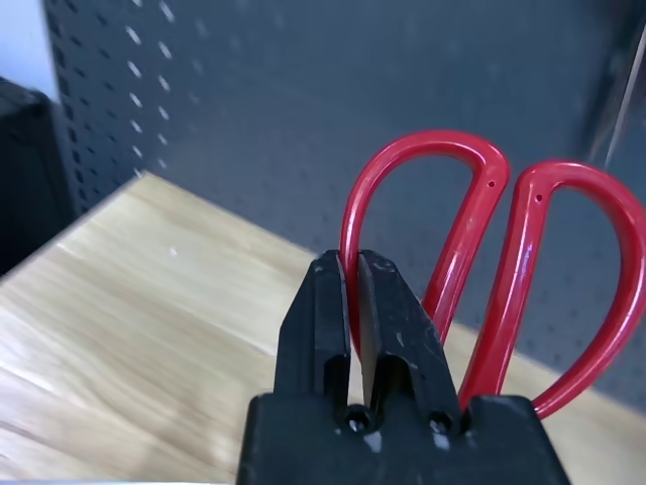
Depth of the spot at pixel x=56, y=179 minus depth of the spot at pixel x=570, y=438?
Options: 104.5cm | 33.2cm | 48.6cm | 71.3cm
33.2cm
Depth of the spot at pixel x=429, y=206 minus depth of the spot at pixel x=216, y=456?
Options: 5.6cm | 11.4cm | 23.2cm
5.6cm
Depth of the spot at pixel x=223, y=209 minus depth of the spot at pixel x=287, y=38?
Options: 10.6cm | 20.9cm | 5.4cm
10.6cm
